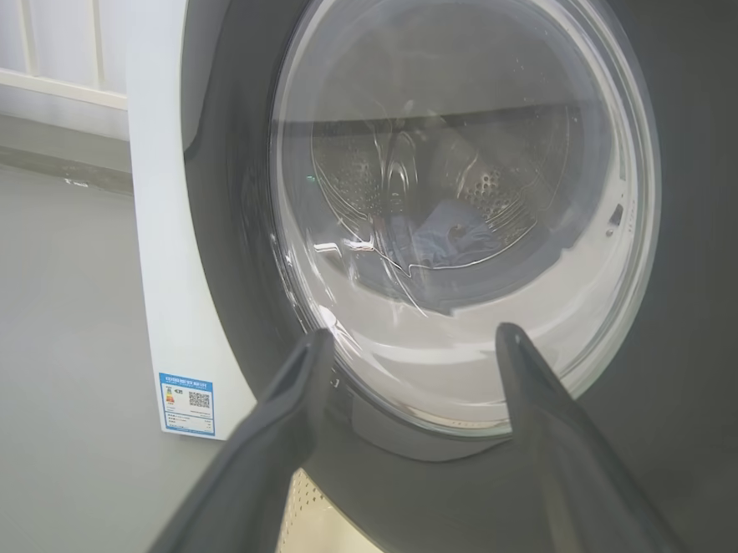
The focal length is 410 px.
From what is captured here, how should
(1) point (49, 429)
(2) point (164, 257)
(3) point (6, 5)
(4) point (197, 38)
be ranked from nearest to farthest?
(4) point (197, 38), (2) point (164, 257), (1) point (49, 429), (3) point (6, 5)

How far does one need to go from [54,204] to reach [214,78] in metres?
1.069

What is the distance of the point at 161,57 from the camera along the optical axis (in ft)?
1.235

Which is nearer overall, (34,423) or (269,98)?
(269,98)

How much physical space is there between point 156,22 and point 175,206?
0.162 meters

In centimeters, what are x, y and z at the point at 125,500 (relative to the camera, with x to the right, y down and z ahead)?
(-30.7, 28.6, 54.1)

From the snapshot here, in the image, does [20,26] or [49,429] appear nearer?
[49,429]

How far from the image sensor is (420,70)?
0.377m

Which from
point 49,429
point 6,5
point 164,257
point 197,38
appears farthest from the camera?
point 6,5

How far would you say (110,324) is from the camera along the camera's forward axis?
0.821 meters

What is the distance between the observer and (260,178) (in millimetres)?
395

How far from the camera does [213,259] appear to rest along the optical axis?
0.419 metres

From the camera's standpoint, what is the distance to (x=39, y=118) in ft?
4.377

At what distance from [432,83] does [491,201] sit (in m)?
0.130

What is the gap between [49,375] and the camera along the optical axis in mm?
696

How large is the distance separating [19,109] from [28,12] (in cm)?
31.8

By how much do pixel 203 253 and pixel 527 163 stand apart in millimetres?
334

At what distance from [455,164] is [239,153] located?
0.203 metres

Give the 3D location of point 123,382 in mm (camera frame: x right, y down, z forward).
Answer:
(-396, 174, 710)

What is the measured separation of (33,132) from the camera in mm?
1319

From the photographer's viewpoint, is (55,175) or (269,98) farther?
(55,175)

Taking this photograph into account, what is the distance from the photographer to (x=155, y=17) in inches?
14.27

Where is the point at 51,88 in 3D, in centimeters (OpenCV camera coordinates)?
(-86.8, -51.6, 123.1)
